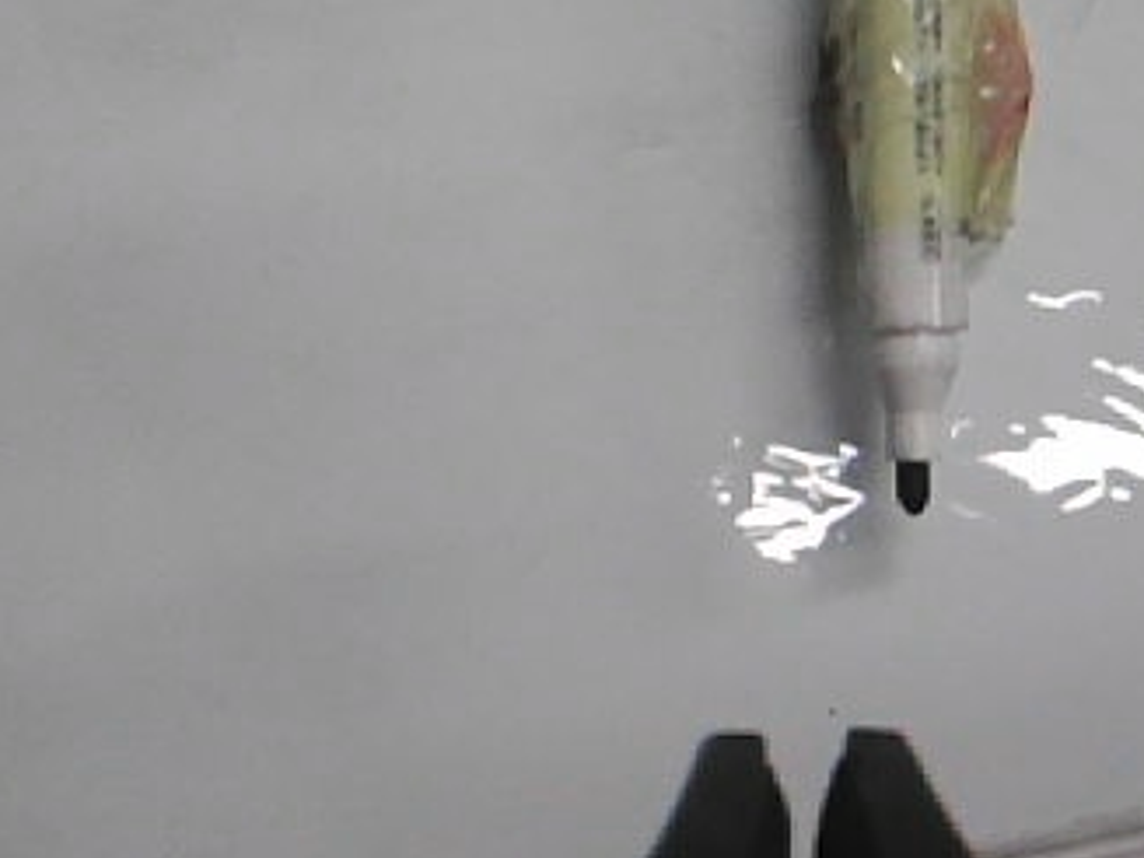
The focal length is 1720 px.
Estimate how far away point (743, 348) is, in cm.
25.6
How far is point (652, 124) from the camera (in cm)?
25.5
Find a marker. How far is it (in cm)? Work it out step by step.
Location: (928, 43)
Edges: (840, 60), (1024, 42)
Apparent size = √((1024 - 840)² + (60 - 42)²) = 185 px
Physical size ≈ 2.7 cm
Depth = focal length · physical size / apparent size = 1720 · 2.7 / 185 = 25.1 cm
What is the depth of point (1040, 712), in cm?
26.0
